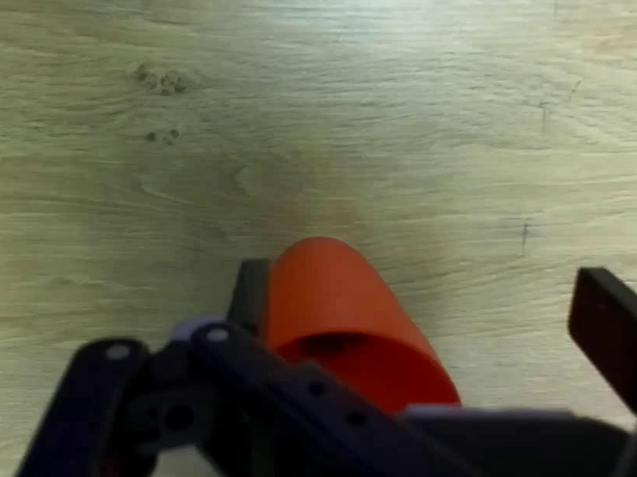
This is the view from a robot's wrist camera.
Between the spot at pixel (317, 395) and the spot at pixel (617, 3), the one that comes first in depth is the spot at pixel (317, 395).
The direct distance between the spot at pixel (88, 361) and the spot at pixel (412, 205) works out to 22.0 cm.
Of the spot at pixel (249, 280) and the spot at pixel (105, 138), the one in front from the camera's view is the spot at pixel (249, 280).
The spot at pixel (412, 205) has a depth from the camera of 29.9 cm.
The range from the camera to the spot at pixel (479, 76) is 28.1 cm.
The estimated distance from the spot at pixel (317, 395) to the spot at pixel (617, 3) is 27.0 cm.
The camera sees the spot at pixel (88, 361) at a depth of 10.3 cm.
